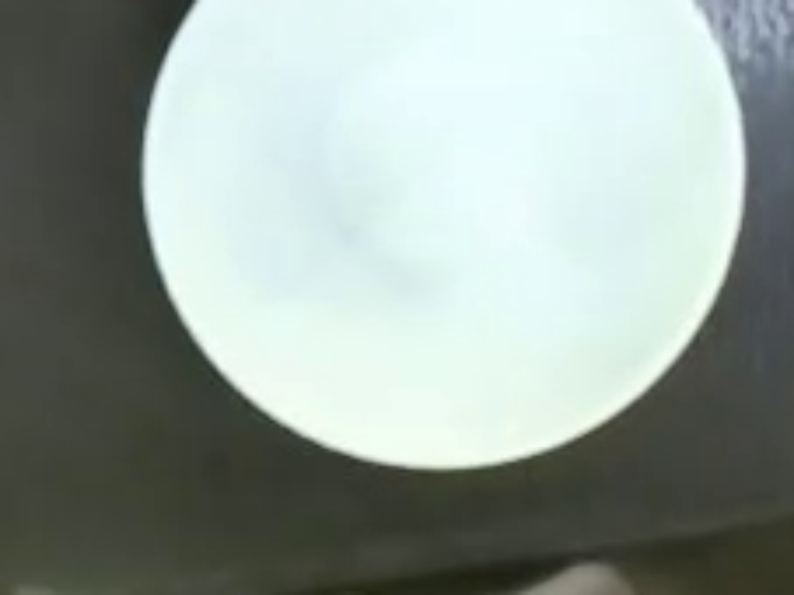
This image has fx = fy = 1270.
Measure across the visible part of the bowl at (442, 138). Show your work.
Actual span ≈ 11.1 cm
Edge pixels: (145, 171), (743, 171)
Span in the image = 743 - 145 = 598 px
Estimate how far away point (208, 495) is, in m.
0.301
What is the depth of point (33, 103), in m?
0.280
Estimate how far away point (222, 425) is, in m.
0.297
